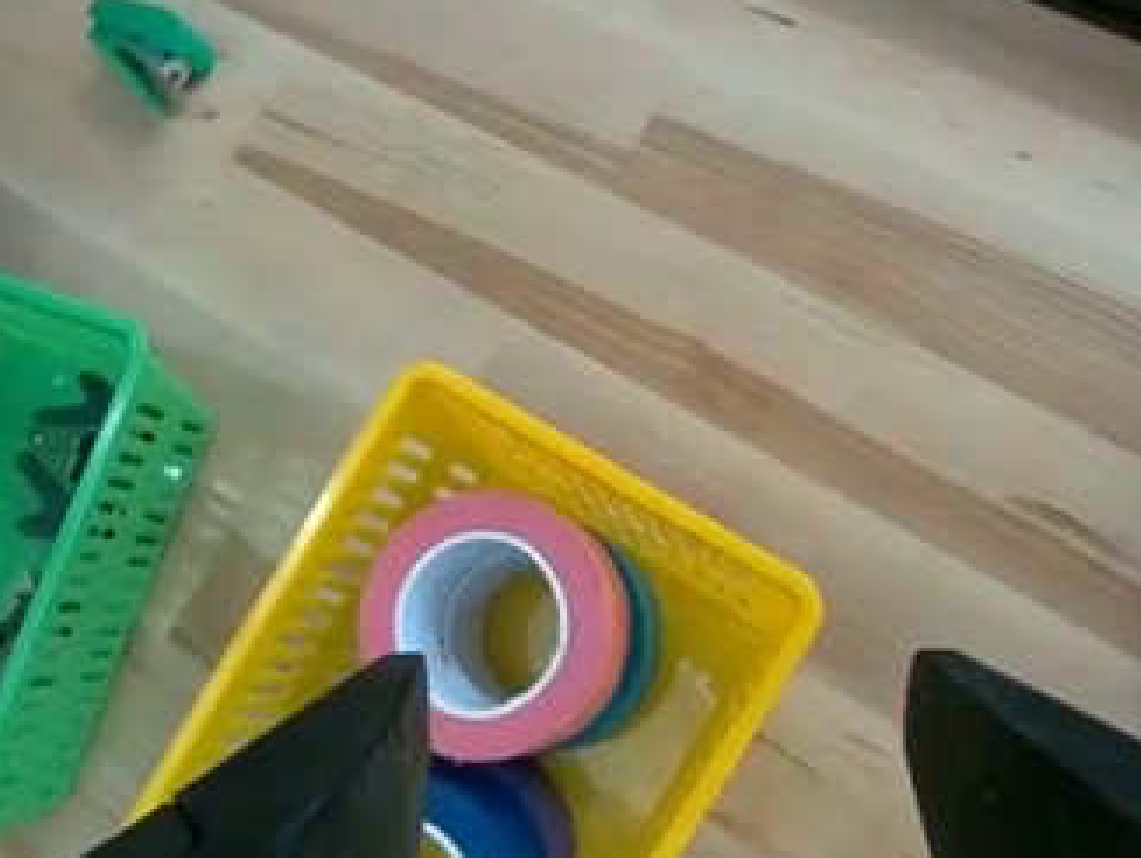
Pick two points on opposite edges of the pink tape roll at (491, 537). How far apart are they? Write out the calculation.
True span ≈ 6.2 cm
Edges: (415, 515), (580, 727)
Span in the image = √((580 − 415)² + (727 − 515)²) = 269 px
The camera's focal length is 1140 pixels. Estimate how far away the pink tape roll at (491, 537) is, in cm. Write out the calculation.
Depth = focal length × true span / span in the image = 1140 × 6.2 / 269 = 26.3 cm
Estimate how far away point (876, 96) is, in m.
0.309
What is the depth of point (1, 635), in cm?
33.3
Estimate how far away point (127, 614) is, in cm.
33.2
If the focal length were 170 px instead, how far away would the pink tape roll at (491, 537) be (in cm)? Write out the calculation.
Depth = focal length × true span / span in the image = 170 × 6.2 / 269 = 3.9 cm
